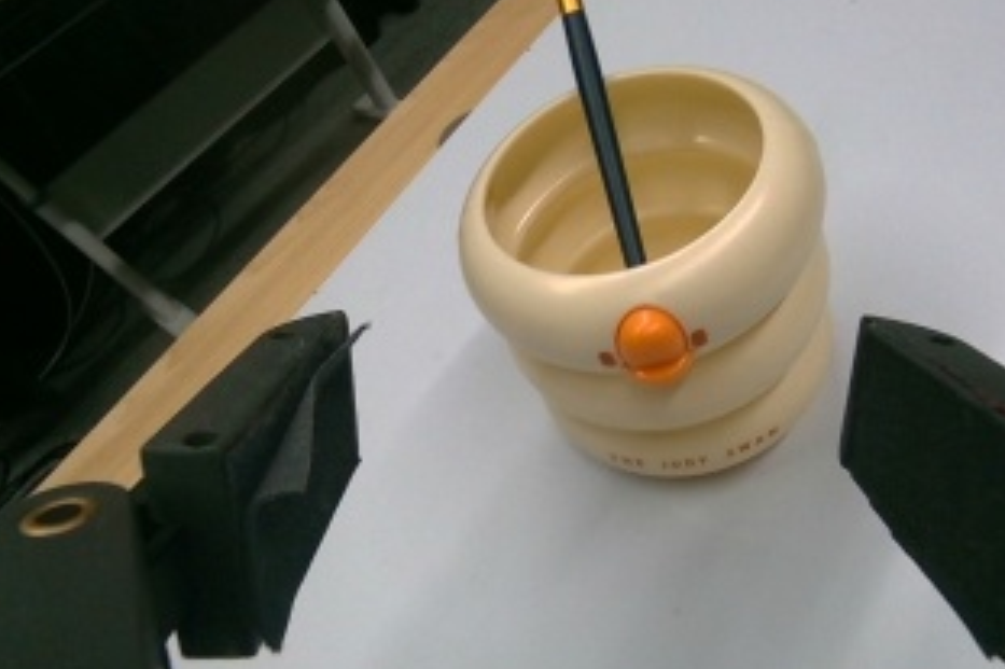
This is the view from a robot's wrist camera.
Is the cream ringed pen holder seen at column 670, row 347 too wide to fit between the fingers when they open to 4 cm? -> yep
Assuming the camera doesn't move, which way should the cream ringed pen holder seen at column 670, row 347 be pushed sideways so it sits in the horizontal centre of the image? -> left
